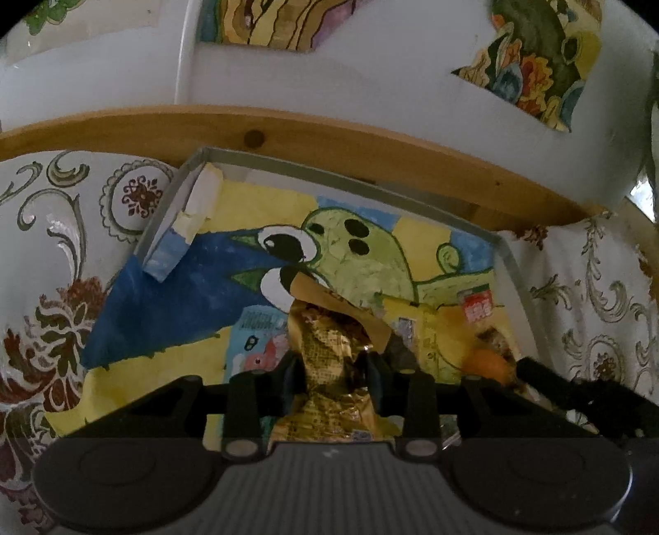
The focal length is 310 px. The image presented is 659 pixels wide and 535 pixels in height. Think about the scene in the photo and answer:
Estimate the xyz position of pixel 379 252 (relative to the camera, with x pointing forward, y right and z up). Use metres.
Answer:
(0.283, 0.044, 0.031)

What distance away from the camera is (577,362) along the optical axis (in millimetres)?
238

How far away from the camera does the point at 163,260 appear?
0.601ft

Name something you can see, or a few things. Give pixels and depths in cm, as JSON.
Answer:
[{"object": "light blue packet", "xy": [257, 341], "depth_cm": 18.3}, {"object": "crinkled gold snack packet", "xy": [329, 354], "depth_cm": 14.1}, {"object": "grey-rimmed tray", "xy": [337, 175], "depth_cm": 28.3}, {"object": "orange", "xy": [488, 364], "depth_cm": 21.1}]

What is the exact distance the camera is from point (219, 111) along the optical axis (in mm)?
235

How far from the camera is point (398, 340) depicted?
0.204 meters

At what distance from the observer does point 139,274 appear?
0.163 metres

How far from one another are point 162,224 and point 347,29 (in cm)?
27.2

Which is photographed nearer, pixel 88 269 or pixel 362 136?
pixel 88 269

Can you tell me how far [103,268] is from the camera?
0.530ft

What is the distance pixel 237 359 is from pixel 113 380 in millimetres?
77

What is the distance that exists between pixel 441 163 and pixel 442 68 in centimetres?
12.8

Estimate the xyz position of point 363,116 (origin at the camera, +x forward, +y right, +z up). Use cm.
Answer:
(31.8, 3.7, 19.9)

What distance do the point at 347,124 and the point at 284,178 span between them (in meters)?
0.082

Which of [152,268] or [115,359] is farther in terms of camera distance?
[152,268]

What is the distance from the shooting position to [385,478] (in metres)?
0.051

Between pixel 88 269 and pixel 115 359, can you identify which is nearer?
pixel 115 359

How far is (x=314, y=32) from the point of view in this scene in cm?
23.9
